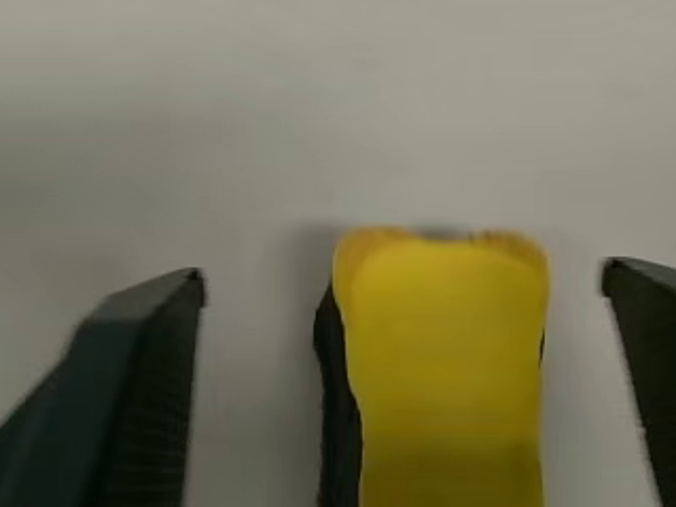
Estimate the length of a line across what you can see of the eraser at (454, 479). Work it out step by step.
Physical span ~ 3.5 cm
Opposite edges: (321, 479), (541, 479)
Apparent span = 541 - 321 = 220 px
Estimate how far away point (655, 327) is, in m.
0.09
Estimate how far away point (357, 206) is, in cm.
15.5
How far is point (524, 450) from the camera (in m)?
0.12
